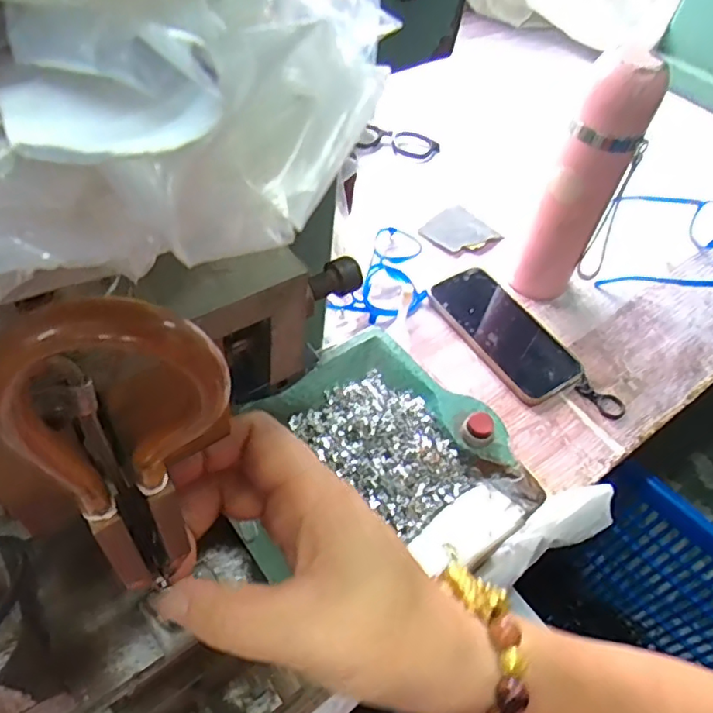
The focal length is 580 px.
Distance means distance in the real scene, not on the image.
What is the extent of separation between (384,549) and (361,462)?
0.666ft

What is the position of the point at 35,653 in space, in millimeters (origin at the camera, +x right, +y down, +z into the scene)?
(-118, 109, 213)

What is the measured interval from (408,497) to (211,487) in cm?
19.9

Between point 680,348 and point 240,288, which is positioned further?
point 680,348

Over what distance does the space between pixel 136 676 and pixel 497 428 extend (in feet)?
0.96

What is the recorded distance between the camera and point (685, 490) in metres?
1.44

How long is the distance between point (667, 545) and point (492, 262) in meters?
0.61

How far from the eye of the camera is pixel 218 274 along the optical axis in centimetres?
15.1

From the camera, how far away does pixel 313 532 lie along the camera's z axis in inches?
8.12

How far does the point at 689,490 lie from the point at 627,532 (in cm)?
58.3

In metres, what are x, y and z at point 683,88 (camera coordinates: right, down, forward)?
(0.651, -0.534, 1.164)

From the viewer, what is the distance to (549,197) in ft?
1.80

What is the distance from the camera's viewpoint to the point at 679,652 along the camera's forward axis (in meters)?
1.01

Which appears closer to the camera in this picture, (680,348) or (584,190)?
(584,190)

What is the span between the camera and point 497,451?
1.374 ft

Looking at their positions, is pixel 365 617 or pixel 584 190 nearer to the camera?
pixel 365 617

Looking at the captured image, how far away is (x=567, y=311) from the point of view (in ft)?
2.02

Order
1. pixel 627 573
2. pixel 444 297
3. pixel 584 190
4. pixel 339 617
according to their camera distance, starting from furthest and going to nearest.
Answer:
1. pixel 627 573
2. pixel 444 297
3. pixel 584 190
4. pixel 339 617

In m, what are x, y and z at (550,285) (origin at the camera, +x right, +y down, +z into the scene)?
(0.202, -0.074, 0.607)

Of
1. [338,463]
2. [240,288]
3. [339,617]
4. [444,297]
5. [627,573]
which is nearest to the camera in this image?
[240,288]

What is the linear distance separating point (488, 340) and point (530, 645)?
366 millimetres

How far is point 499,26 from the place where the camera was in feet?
3.50

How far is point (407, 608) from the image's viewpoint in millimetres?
201
